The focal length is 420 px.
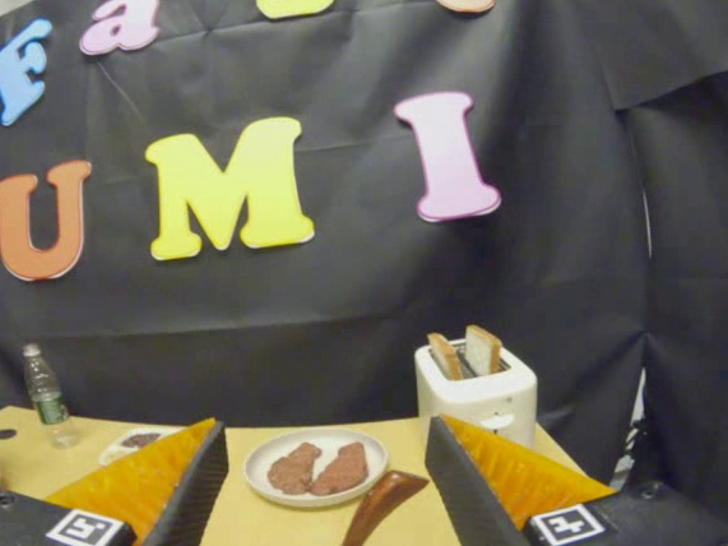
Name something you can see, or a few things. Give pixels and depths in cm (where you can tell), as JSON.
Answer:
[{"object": "small divided dish", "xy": [133, 443]}, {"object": "water bottle", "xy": [46, 392]}, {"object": "toaster", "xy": [477, 392], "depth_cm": 42.4}]

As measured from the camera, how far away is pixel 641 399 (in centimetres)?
80.8

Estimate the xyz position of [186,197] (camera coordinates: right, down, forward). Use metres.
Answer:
(-0.371, -0.182, 0.794)

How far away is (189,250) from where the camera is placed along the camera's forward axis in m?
0.796

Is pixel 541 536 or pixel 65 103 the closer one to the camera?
pixel 541 536

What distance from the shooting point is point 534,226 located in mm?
792

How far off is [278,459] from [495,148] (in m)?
0.752

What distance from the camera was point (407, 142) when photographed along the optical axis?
787mm

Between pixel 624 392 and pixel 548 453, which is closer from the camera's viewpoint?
pixel 548 453

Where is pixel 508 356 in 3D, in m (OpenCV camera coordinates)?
(0.189, 0.122, 0.500)

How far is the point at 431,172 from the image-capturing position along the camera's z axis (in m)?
0.778

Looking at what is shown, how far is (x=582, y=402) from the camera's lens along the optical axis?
821 mm

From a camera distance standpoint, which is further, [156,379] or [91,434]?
[156,379]

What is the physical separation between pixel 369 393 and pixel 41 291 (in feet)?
2.603

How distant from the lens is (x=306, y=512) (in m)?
0.425

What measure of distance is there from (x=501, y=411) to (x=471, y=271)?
16.83 inches

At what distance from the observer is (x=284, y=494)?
0.454 metres

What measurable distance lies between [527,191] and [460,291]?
0.893 ft
